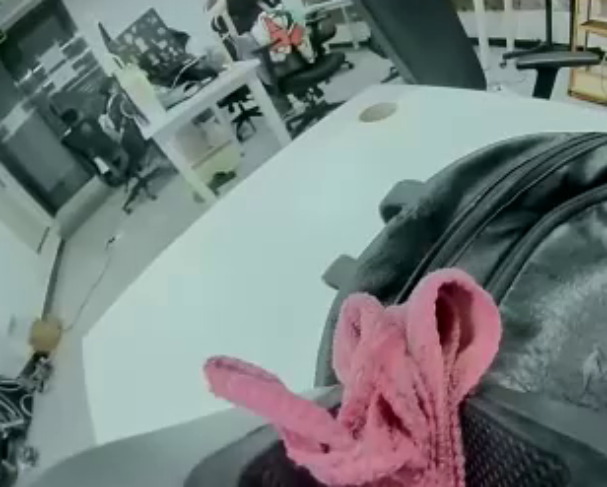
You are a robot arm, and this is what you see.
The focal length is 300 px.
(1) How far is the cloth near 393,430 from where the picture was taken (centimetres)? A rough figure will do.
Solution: 7 cm
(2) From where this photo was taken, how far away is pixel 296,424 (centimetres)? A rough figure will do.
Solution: 7 cm
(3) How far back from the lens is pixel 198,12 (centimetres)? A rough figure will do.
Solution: 359 cm
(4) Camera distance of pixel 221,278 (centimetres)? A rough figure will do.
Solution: 31 cm
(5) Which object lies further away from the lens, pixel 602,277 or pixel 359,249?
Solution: Pixel 359,249
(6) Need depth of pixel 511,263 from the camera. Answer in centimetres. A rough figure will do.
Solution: 14 cm
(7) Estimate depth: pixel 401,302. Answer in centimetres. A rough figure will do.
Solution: 16 cm
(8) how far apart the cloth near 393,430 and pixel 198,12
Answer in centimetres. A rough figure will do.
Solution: 498 cm
